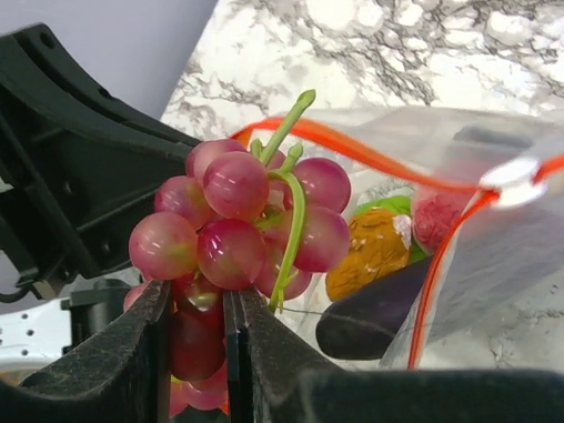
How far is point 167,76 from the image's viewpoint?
690 millimetres

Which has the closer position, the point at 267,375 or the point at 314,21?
the point at 267,375

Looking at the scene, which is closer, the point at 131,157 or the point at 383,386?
the point at 383,386

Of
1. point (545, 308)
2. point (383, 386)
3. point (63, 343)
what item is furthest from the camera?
point (63, 343)

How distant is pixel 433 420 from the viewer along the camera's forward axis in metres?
0.033

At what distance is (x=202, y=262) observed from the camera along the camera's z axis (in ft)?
0.405

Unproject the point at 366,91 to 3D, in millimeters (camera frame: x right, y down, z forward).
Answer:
(78, -113, 470)

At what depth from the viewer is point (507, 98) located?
39.1 cm

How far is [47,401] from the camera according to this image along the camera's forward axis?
3.9 cm

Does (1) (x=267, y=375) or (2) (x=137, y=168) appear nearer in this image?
(1) (x=267, y=375)

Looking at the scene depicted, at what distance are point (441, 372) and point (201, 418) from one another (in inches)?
20.52

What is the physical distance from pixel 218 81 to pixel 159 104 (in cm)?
13.9

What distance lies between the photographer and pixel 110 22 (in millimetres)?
606

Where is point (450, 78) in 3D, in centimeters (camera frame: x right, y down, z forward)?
(13.8, -11.1, 42.3)

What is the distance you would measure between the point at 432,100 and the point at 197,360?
0.366 metres

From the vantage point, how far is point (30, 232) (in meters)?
0.179

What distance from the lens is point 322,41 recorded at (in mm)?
516

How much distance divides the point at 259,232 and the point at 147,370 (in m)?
0.059

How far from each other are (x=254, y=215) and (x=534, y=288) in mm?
290

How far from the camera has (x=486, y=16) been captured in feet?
1.364

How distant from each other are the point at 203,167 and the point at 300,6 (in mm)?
464

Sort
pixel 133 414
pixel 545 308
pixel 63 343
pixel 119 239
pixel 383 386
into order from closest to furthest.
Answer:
pixel 383 386 → pixel 133 414 → pixel 119 239 → pixel 545 308 → pixel 63 343

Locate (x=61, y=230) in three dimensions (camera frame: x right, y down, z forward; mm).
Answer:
(-89, 8, 184)
